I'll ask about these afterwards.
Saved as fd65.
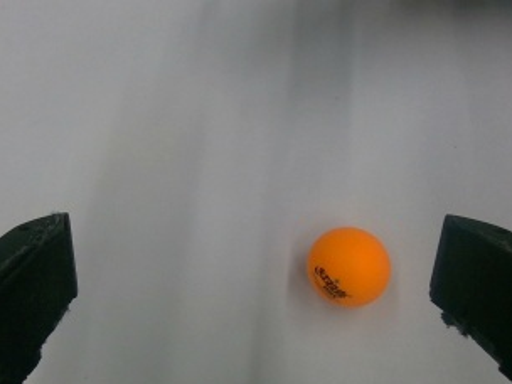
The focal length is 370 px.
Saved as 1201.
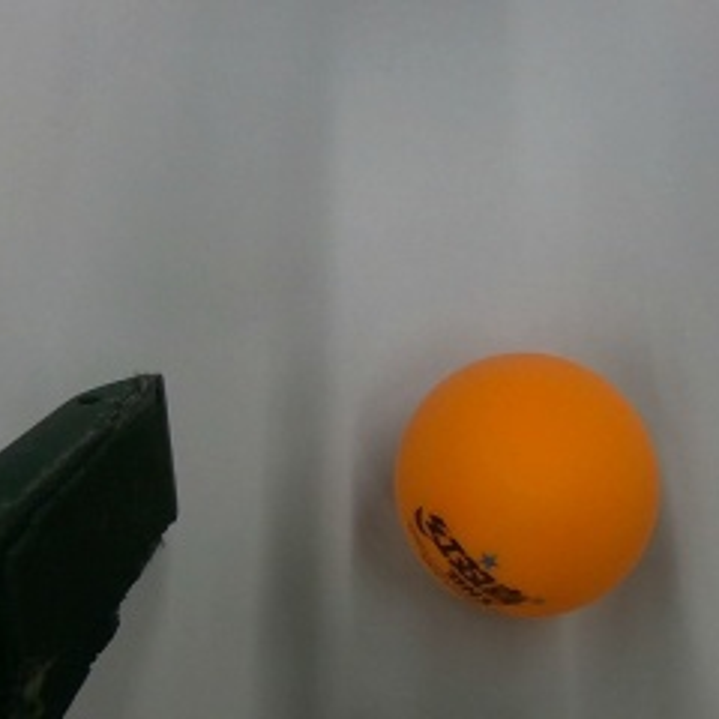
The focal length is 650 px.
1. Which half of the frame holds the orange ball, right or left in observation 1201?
Right.
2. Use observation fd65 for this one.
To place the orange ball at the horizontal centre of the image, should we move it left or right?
Left.
